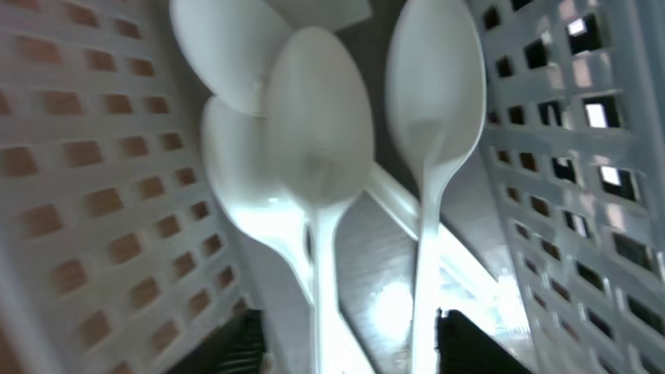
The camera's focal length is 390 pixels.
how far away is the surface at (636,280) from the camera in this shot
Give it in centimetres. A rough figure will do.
7

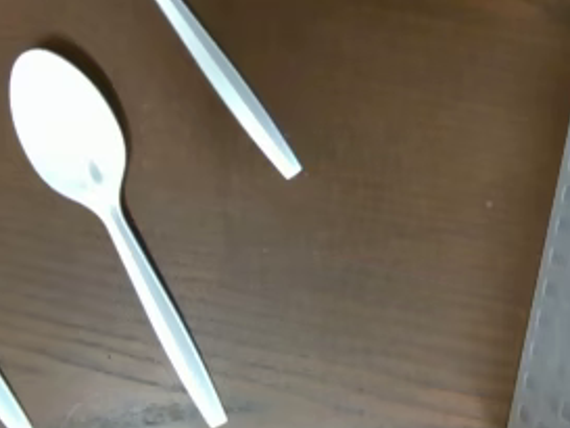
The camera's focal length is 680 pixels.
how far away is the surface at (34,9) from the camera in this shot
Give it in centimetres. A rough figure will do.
28

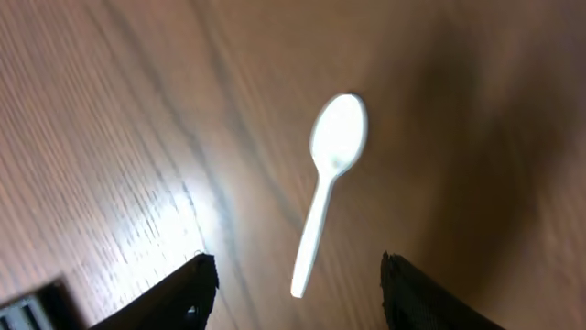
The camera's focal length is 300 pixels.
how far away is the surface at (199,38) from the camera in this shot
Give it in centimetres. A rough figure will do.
24

